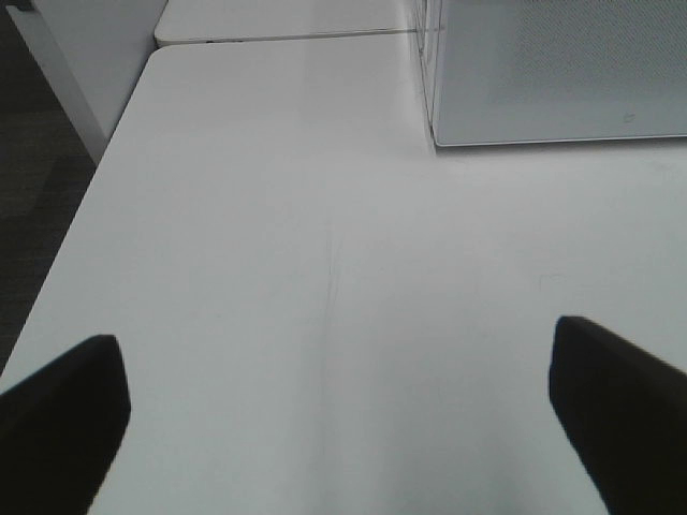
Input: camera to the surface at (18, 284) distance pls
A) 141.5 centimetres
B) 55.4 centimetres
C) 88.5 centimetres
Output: A) 141.5 centimetres
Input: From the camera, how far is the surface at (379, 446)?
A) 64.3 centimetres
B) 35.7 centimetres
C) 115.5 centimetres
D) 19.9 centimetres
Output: B) 35.7 centimetres
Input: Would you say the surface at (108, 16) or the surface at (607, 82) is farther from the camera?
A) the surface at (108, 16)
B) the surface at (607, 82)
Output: A) the surface at (108, 16)
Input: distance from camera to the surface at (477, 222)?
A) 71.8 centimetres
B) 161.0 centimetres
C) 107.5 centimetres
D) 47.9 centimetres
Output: D) 47.9 centimetres
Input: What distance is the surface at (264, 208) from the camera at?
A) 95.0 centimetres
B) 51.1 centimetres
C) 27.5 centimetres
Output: B) 51.1 centimetres
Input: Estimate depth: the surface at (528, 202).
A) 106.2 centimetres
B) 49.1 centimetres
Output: B) 49.1 centimetres
